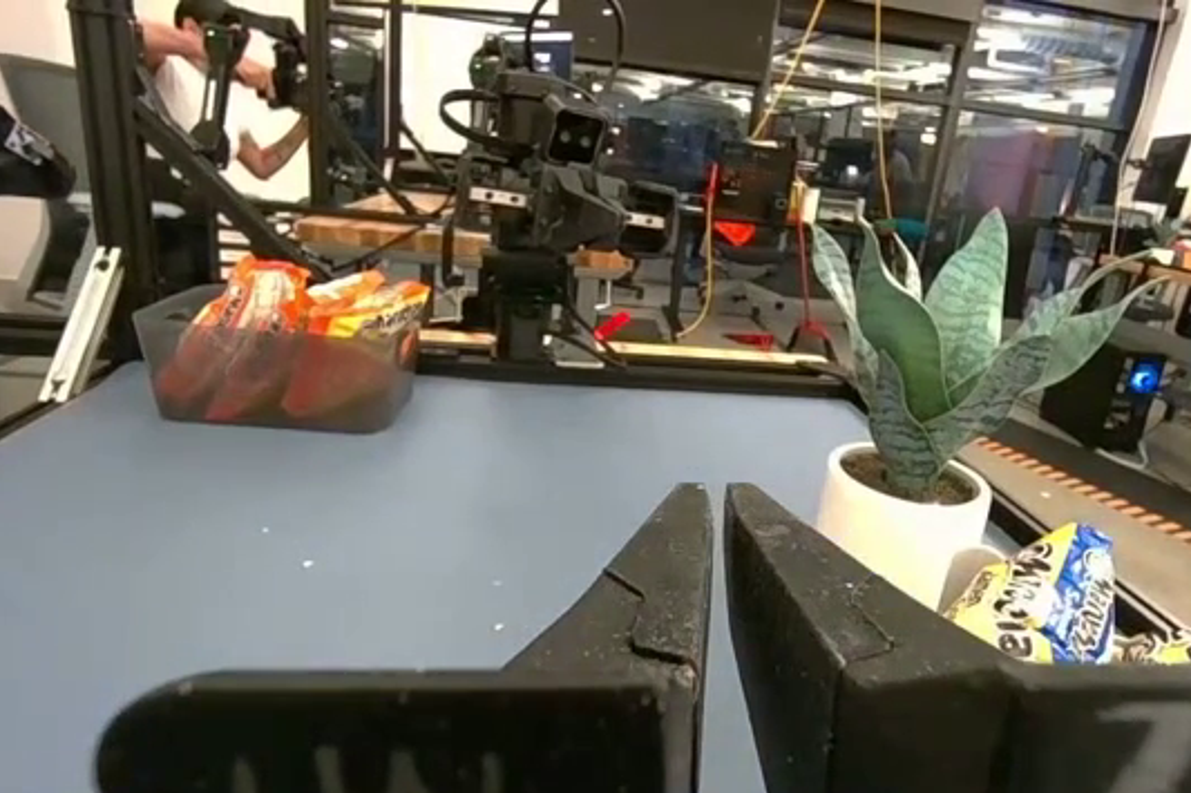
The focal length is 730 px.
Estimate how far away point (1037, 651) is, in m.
0.25
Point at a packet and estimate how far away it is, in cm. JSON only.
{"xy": [1035, 602], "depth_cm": 27.2}
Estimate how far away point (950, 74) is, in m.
3.92
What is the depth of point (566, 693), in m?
0.04
